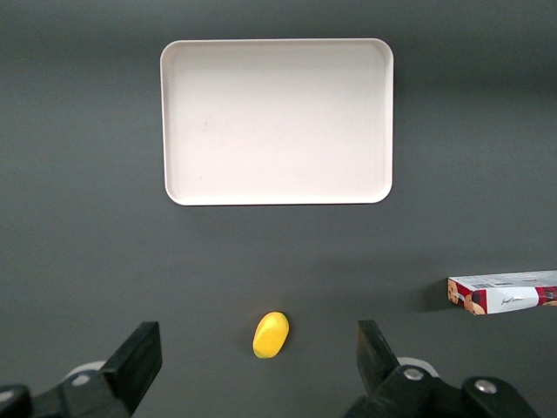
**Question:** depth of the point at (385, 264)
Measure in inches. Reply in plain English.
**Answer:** The photo places the point at (385, 264) at a depth of 22.5 inches.

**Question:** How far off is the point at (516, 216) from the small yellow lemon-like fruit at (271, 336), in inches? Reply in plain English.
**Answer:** Straight-line distance, the small yellow lemon-like fruit at (271, 336) to the point at (516, 216): 17.9 inches.

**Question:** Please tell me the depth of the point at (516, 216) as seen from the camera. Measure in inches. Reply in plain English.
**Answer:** The camera sees the point at (516, 216) at a depth of 22.2 inches.

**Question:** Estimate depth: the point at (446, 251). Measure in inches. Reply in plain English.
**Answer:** From where the picture was taken, the point at (446, 251) is about 22.4 inches away.

